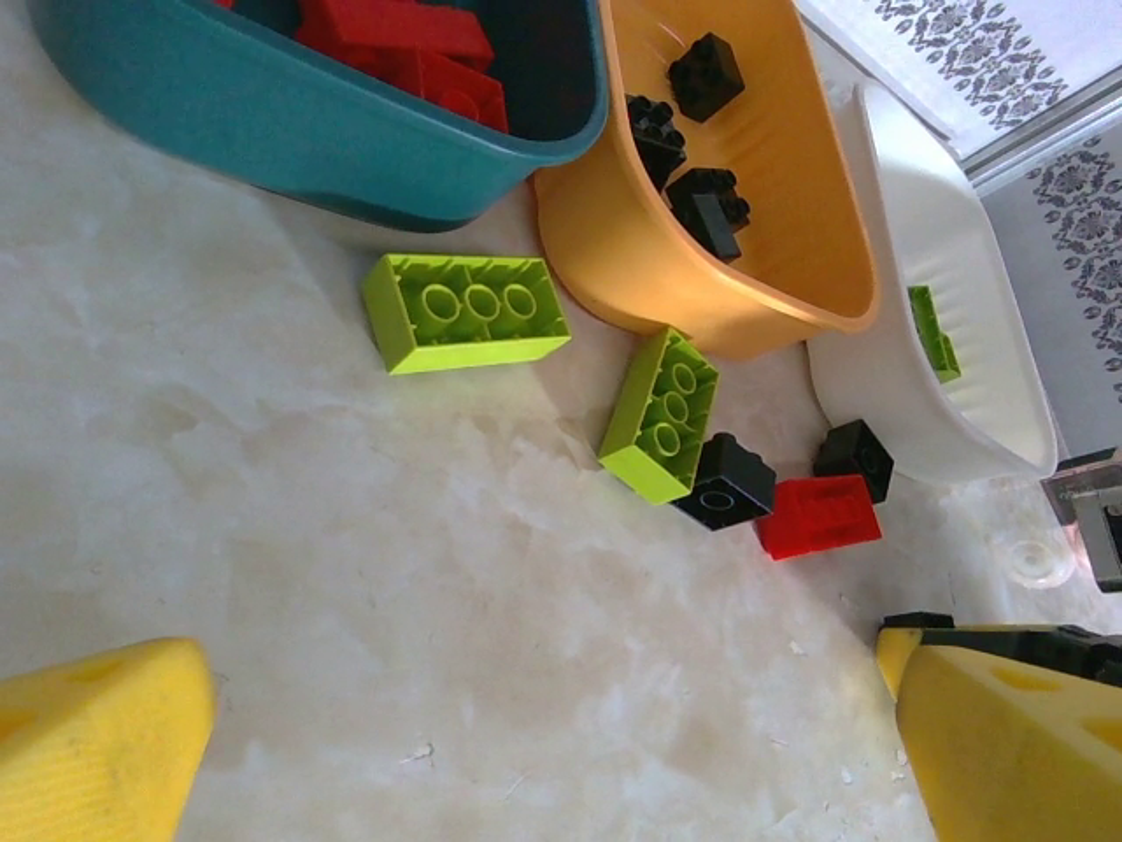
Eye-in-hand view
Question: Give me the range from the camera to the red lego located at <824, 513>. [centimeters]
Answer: Maybe 30.3 centimeters.

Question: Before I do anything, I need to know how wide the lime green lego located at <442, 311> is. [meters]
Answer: 0.036 meters

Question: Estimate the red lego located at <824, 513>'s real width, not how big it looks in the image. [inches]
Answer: Roughly 1.2 inches.

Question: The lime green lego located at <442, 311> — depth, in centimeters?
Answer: Looks like 21.9 centimeters.

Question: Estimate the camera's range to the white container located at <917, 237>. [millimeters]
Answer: Its depth is about 502 millimeters.

